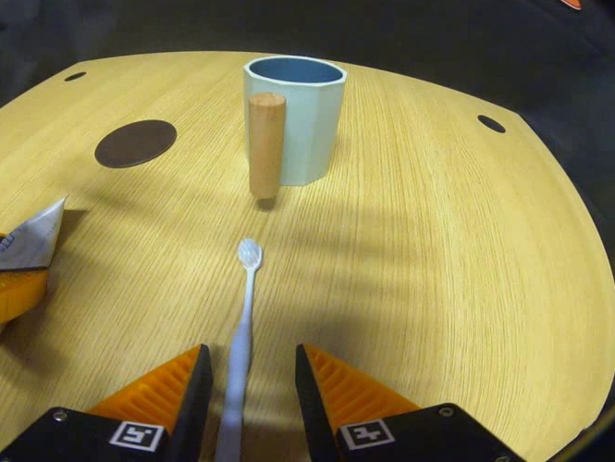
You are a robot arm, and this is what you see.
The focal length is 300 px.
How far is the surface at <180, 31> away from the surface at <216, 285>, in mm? ~610 mm
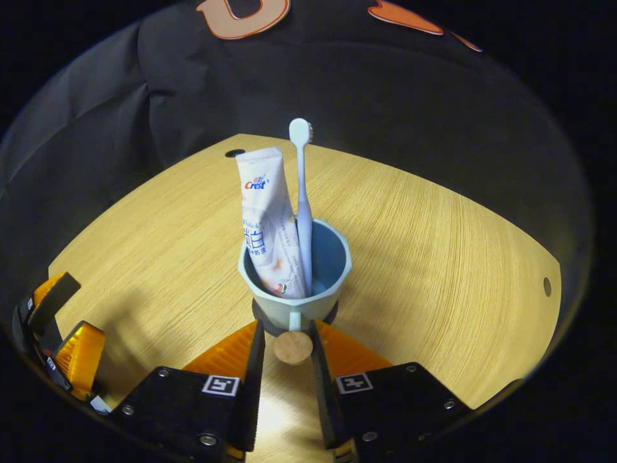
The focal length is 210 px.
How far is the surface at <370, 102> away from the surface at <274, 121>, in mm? ~258 mm
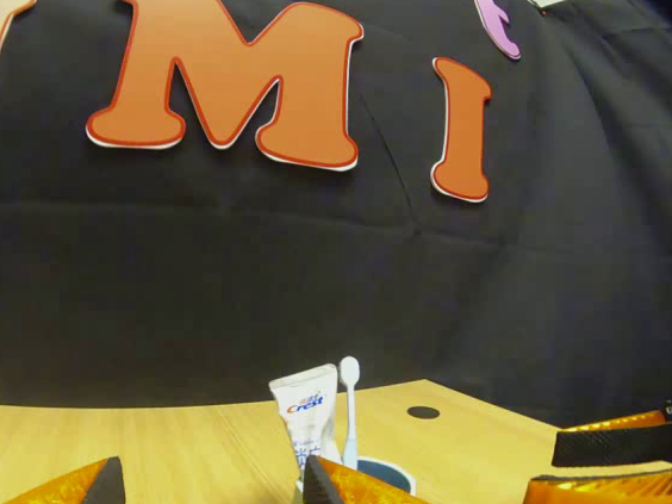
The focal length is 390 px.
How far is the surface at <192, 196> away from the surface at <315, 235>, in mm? ~194 mm
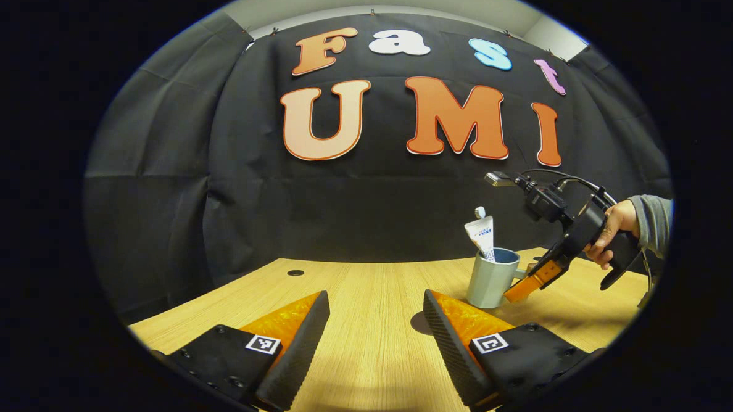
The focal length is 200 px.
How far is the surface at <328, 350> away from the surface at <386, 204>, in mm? ~511 mm
